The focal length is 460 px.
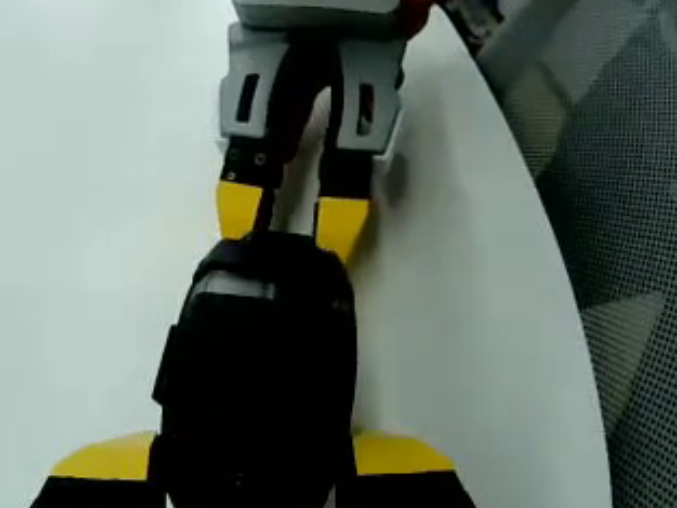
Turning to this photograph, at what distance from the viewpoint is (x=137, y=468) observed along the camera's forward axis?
0.284ft

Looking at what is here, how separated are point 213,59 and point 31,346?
256 millimetres

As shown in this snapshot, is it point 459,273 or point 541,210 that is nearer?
point 459,273

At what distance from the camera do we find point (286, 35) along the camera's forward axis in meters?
0.205

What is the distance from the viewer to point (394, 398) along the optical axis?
18.4cm

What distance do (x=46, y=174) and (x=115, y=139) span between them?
0.161 ft

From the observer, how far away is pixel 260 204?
0.200m

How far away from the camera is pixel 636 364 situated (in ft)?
0.661

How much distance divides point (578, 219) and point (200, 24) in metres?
0.350

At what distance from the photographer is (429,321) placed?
21.1 cm

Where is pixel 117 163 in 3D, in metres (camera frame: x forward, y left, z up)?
(0.238, 0.126, 0.051)

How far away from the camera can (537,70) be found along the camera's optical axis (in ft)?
1.093

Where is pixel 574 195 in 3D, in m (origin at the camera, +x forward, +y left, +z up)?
(0.281, -0.161, 0.035)

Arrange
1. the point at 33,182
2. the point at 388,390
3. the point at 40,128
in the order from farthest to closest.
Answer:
the point at 40,128, the point at 33,182, the point at 388,390

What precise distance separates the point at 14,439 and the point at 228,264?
5.07 inches

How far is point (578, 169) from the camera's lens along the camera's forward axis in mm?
281

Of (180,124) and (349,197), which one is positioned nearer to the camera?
(349,197)

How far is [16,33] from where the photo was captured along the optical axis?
0.323 meters

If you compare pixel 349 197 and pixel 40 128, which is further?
pixel 40 128

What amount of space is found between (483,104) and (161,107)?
0.247 meters

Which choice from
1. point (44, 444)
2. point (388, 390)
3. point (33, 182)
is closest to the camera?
point (44, 444)

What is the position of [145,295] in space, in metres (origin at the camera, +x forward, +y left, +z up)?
(0.191, 0.085, -0.020)

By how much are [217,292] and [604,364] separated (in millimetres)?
226
